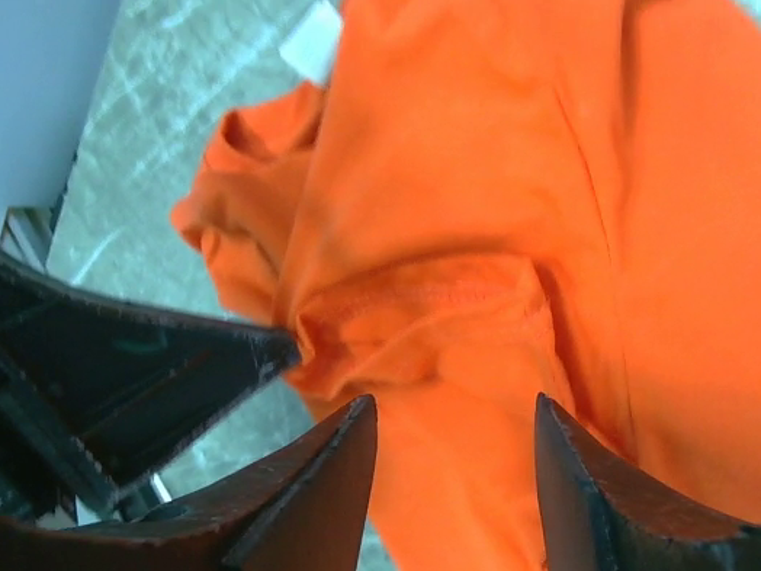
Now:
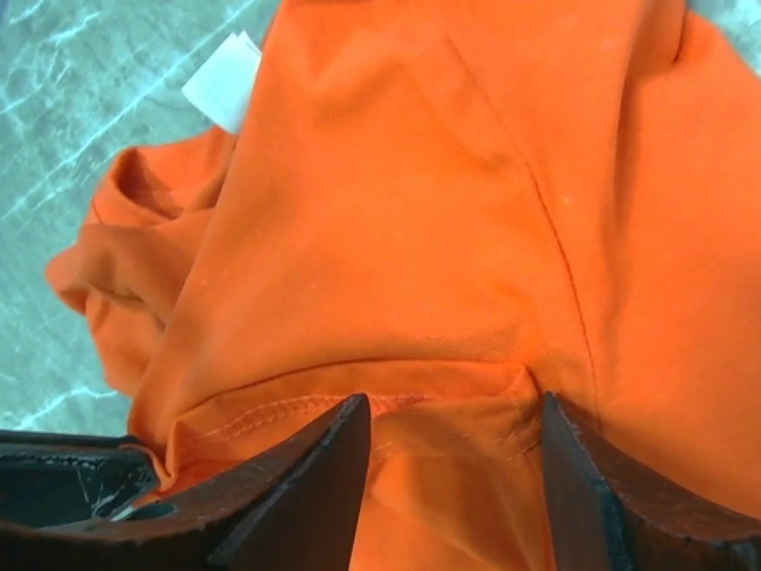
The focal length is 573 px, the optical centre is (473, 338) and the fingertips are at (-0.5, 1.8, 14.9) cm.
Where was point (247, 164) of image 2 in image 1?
[337, 106]
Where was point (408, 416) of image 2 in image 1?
[465, 302]
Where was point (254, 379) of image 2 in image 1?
[344, 279]
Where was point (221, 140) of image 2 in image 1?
[307, 94]
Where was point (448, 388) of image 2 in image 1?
[493, 278]
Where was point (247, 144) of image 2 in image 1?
[337, 89]
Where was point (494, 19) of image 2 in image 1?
out of view
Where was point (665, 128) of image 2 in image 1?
[662, 51]
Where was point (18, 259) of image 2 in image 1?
[139, 214]
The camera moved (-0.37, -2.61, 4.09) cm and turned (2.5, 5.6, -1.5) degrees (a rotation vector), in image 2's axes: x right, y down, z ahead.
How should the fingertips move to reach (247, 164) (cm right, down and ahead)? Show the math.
Same point in image 1: (337, 106)
Lens distortion: small
Without the rotation = (337, 106) rotated by (-2.5, -5.6, 1.5) degrees = (285, 124)
Parallax in y = 124 - 164 = -40 px
Pixels from centre = 124 - 338 = -214 px
Depth = (focal length * move down - pixels from centre * move ahead) / parallax = (573 * (-2.61) - (-214) * 4.09) / (-40) = (-1495.53 - (-875.26)) / (-40) = -620.27 / (-40) = 15.5 cm
Right of the camera = (x - centre x) * depth / focal length = (247 - 473) * 15.5 / 573 = -6.1 cm
Down from the camera = (y - centre y) * depth / focal length = (164 - 338) * 15.5 / 573 = -4.7 cm
From the fingertips = (right, down, depth) - fingertips = (-6.1, -4.7, 15.5) - (-0.5, 1.8, 14.9) = (-5.6, -6.5, 0.6) cm
If I closed now, would that point be between the fingertips? no
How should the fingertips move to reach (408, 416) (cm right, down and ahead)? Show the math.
Same point in image 1: (465, 302)
Lens distortion: small
Without the rotation = (465, 302) rotated by (-2.5, -5.6, 1.5) degrees = (409, 326)
Parallax in y = 326 - 416 = -90 px
Pixels from centre = 326 - 338 = -12 px
Depth = (focal length * move down - pixels from centre * move ahead) / parallax = (573 * (-2.61) - (-12) * 4.09) / (-90) = (-1495.53 - (-49.08)) / (-90) = -1446.45 / (-90) = 16.1 cm
Right of the camera = (x - centre x) * depth / focal length = (408 - 473) * 16.1 / 573 = -1.8 cm
Down from the camera = (y - centre y) * depth / focal length = (416 - 338) * 16.1 / 573 = 2.2 cm
From the fingertips = (right, down, depth) - fingertips = (-1.8, 2.2, 16.1) - (-0.5, 1.8, 14.9) = (-1.3, 0.4, 1.2) cm
If I closed now, would that point be between the fingertips? maybe
